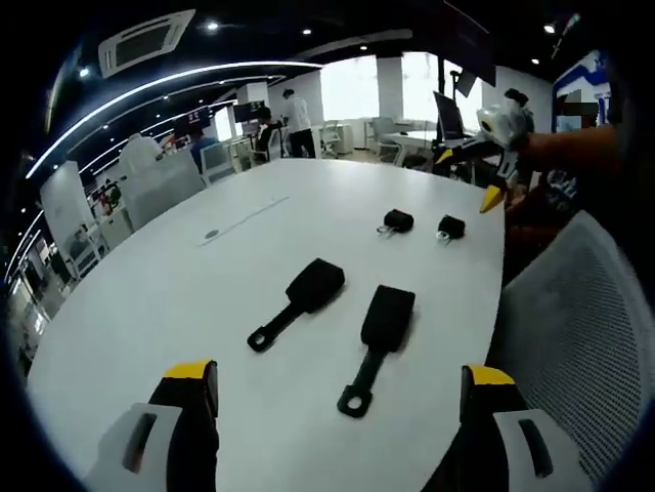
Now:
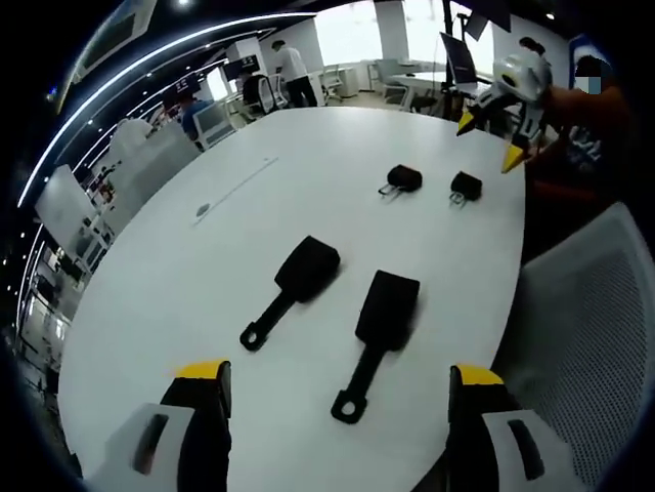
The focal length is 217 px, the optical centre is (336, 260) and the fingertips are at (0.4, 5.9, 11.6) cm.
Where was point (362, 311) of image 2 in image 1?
[366, 317]
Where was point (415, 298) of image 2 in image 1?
[411, 308]
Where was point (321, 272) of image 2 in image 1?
[328, 288]
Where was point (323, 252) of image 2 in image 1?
[331, 271]
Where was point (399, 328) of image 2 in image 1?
[399, 332]
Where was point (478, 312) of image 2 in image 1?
[467, 322]
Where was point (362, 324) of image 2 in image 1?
[366, 328]
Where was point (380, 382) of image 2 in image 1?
[383, 379]
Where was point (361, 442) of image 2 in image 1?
[368, 435]
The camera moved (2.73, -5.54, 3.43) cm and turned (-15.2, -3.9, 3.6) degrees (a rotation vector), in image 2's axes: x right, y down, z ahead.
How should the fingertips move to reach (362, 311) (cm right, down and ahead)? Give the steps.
In image 1: (366, 317)
Lens distortion: small
Without the rotation = (366, 317) rotated by (15.2, 3.9, -3.6) degrees = (382, 256)
Shift in y = 256 - 311 = -55 px
Pixels from centre = 256 - 260 = -4 px
Depth = (focal length * move down - pixels from centre * move ahead) / shift = (217 * (-5.54) - (-4) * 3.43) / (-55) = (-1202.18 - (-13.72)) / (-55) = -1188.46 / (-55) = 21.6 cm
Right of the camera = (x - centre x) * depth / focal length = (362 - 336) * 21.6 / 217 = 2.6 cm
Down from the camera = (y - centre y) * depth / focal length = (311 - 260) * 21.6 / 217 = 5.1 cm
From the fingertips = (right, down, depth) - fingertips = (2.6, 5.1, 21.6) - (0.4, 5.9, 11.6) = (2.2, -0.8, 10.0) cm
Is that point where the fingertips would close? no
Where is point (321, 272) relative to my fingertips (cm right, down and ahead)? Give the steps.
In image 1: (328, 288)
Lens distortion: small
Without the rotation = (328, 288) rotated by (15.2, 3.9, -3.6) degrees = (343, 230)
Shift in y = 230 - 272 = -42 px
Pixels from centre = 230 - 260 = -30 px
Depth = (focal length * move down - pixels from centre * move ahead) / shift = (217 * (-5.54) - (-30) * 3.43) / (-42) = (-1202.18 - (-102.9)) / (-42) = -1099.28 / (-42) = 26.2 cm
Right of the camera = (x - centre x) * depth / focal length = (321 - 336) * 26.2 / 217 = -1.8 cm
Down from the camera = (y - centre y) * depth / focal length = (272 - 260) * 26.2 / 217 = 1.4 cm
From the fingertips = (right, down, depth) - fingertips = (-1.8, 1.4, 26.2) - (0.4, 5.9, 11.6) = (-2.2, -4.5, 14.6) cm
Is that point where the fingertips would close? no
